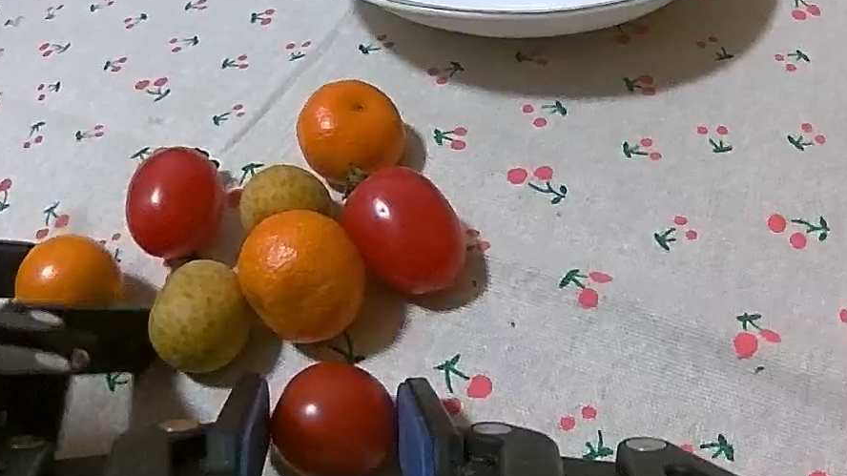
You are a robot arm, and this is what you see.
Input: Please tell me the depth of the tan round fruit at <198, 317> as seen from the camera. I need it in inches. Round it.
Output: 7in
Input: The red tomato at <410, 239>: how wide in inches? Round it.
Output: 1in
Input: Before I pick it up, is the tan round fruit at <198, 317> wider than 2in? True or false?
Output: false
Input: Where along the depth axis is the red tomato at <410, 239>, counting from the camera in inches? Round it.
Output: 7in
